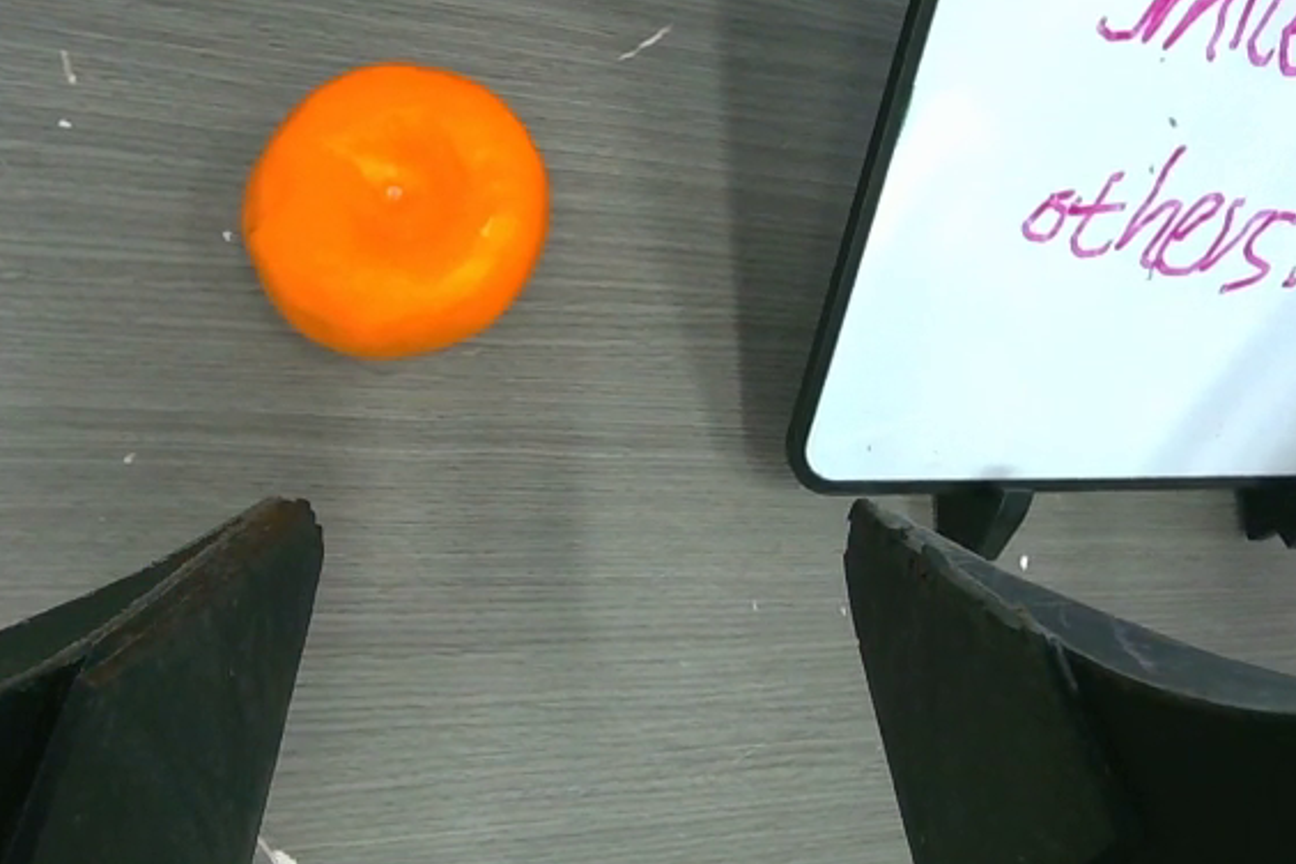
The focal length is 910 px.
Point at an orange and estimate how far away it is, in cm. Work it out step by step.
Position in the image: (396, 210)
Endpoints: (244, 211), (548, 211)
Span in pixels = 548 - 244 = 304 px
True span ~ 8.0 cm
Distance from the camera = focal length * true span / span in pixels = 910 * 8.0 / 304 = 23.9 cm
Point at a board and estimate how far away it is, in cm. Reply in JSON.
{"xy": [1083, 348], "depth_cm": 29.2}
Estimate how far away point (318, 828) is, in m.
0.26
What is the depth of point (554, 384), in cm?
29.8
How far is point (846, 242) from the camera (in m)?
0.26
